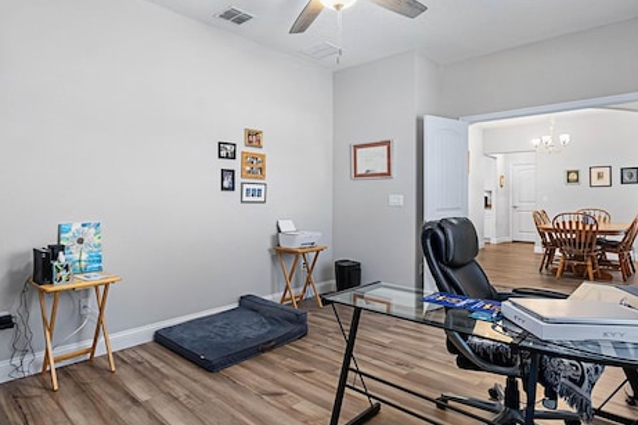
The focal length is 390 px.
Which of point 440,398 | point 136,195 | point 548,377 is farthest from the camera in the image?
point 136,195

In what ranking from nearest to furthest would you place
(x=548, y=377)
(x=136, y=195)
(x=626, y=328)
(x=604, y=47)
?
(x=626, y=328), (x=548, y=377), (x=136, y=195), (x=604, y=47)

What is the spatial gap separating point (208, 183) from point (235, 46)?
1.42m

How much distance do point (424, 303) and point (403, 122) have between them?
9.95 ft

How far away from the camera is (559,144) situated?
29.7 ft

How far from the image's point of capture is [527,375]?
144 centimetres

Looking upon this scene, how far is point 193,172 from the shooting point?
137 inches

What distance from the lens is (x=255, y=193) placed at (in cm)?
408

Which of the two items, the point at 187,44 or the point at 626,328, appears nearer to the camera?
the point at 626,328

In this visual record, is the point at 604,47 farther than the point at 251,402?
Yes

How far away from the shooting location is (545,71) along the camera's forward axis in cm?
425

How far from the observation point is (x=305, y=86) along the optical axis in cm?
466

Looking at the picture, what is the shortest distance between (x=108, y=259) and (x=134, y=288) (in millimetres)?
336

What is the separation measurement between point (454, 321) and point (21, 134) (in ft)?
9.26

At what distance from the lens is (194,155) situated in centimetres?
349

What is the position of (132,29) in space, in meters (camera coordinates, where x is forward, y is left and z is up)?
(3.01, 1.53, 1.49)

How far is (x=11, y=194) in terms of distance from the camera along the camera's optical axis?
2.38 meters

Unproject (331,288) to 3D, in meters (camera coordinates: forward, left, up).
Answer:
(5.05, -0.13, -0.97)

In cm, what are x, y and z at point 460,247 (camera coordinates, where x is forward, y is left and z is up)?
(233, -78, -20)

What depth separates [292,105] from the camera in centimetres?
451

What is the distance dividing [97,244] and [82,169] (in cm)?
57

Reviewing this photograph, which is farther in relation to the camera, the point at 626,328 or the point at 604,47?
the point at 604,47

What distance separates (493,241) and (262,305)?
8.42 m
